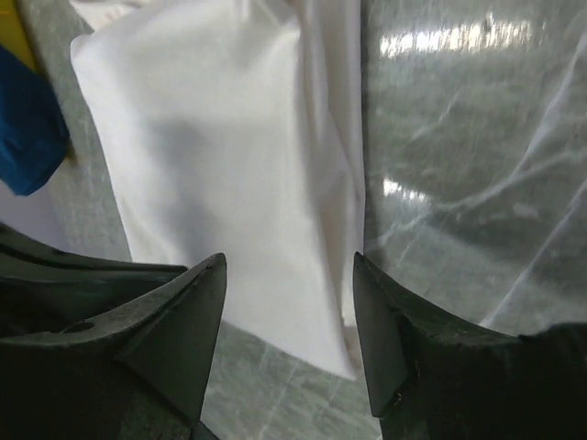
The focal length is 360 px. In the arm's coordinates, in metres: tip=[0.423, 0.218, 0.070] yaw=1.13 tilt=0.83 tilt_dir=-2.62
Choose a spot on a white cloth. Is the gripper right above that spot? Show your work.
White cloth: pixel (229, 132)
Going straight down, the gripper lands at: (354, 225)
Offset right in the image ≈ -0.073 m
Offset up in the image ≈ 0.040 m
Image right, in the arm's axes = (cos(yaw), sin(yaw)) = (cos(1.13), sin(1.13)) = (0.427, 0.904)
Image up, in the arm's axes = (-sin(yaw), cos(yaw)) = (-0.904, 0.427)
Move = offset right × image right + offset up × image up = -0.073 × (0.427, 0.904) + 0.040 × (-0.904, 0.427) = (-0.067, -0.049) m
Goal = tip + move = (0.423, 0.218) + (-0.067, -0.049) = (0.356, 0.169) m
Length of the move = √((-0.067)² + (-0.049)²) = 0.083 m
Lined up (within 0.02 m)? 0.083 ≥ 0.02, so no
